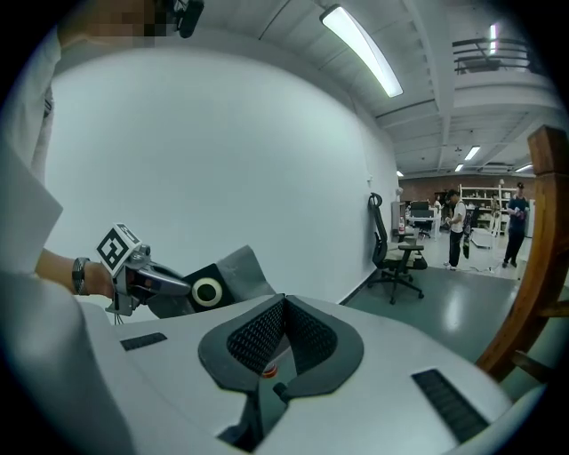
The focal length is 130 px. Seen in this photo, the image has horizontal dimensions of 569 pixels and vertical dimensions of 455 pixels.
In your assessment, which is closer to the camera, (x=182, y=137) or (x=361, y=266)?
(x=182, y=137)

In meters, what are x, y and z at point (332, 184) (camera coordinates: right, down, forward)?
(0.382, -0.361, 1.014)

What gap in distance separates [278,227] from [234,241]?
259mm

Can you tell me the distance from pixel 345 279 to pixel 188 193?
1412mm

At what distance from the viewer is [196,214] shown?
51.9cm

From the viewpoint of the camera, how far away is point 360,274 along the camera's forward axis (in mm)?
1425

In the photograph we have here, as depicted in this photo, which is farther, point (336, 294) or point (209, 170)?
point (336, 294)

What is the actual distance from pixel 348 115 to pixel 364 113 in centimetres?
63.5

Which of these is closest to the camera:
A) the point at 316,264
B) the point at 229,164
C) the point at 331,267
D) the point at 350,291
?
the point at 229,164

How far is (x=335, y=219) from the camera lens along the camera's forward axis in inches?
41.62

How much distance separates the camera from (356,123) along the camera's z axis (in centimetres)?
125.7

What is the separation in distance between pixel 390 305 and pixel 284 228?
1409 mm

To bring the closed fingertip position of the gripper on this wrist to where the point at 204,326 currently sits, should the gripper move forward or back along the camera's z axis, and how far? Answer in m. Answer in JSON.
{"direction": "back", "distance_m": 0.048}

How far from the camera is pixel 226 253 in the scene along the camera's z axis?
60.6 centimetres

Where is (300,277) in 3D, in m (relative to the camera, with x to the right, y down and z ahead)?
(0.107, 0.332, 0.888)

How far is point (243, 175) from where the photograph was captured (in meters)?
0.624

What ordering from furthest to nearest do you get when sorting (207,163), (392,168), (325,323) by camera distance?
(392,168)
(207,163)
(325,323)

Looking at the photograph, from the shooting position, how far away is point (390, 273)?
1.442m

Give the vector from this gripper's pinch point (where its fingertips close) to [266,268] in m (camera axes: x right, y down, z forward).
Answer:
(-0.100, 0.170, 0.629)

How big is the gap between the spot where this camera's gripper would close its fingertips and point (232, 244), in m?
0.573

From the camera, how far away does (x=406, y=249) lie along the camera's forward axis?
3.229 feet

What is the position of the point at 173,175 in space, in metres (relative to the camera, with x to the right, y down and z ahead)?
(-0.471, -0.228, 0.449)

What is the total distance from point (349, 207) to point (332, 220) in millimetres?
305

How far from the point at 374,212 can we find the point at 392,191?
1.356 m

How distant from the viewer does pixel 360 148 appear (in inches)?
50.92

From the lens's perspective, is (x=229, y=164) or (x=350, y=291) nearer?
(x=229, y=164)

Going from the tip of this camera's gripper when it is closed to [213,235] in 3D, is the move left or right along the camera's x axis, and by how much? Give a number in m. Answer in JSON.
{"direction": "left", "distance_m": 0.319}
